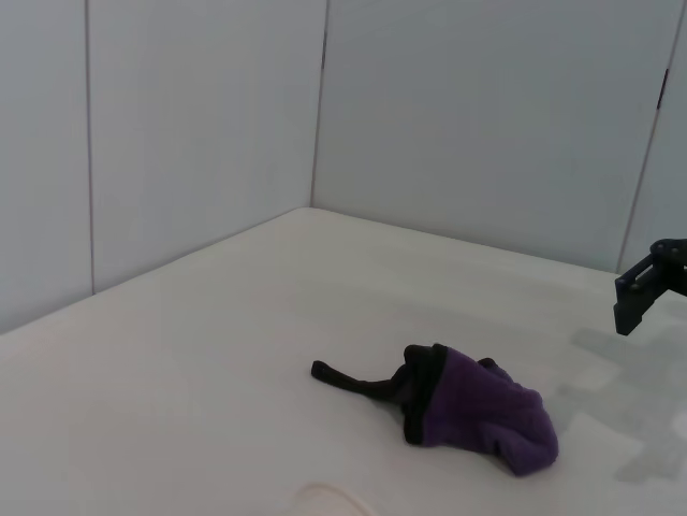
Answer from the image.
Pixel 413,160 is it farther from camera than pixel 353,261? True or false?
true
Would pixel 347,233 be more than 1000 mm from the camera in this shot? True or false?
false
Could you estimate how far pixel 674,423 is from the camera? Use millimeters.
471
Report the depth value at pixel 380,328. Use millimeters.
560
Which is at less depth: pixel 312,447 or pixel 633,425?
pixel 312,447
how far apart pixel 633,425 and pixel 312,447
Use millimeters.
232
